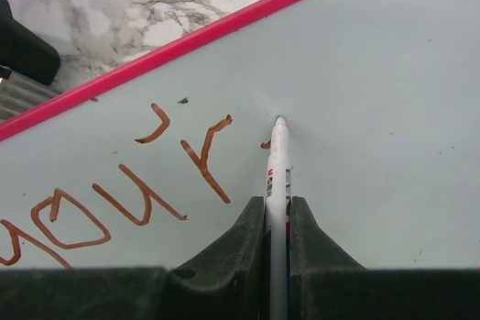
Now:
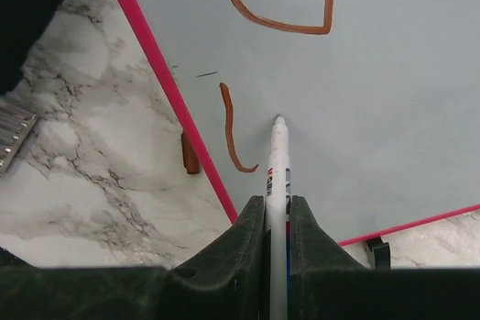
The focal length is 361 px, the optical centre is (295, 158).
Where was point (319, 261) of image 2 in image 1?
on the gripper
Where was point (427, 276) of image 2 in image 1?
on the gripper
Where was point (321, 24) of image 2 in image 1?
hidden
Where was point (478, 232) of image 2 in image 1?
out of view
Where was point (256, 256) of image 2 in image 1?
on the gripper
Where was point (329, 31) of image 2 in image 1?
hidden
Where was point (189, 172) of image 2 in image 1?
hidden
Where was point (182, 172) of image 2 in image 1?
hidden
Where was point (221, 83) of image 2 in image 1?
hidden
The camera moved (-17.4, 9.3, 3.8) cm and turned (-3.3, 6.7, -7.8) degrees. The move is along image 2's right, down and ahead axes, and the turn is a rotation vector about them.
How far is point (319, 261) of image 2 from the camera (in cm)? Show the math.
In image 1: it moves with the camera, so can't triangulate
Estimated depth ≈ 8.1 cm
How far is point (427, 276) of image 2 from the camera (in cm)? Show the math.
In image 1: it moves with the camera, so can't triangulate
Estimated depth ≈ 3.7 cm
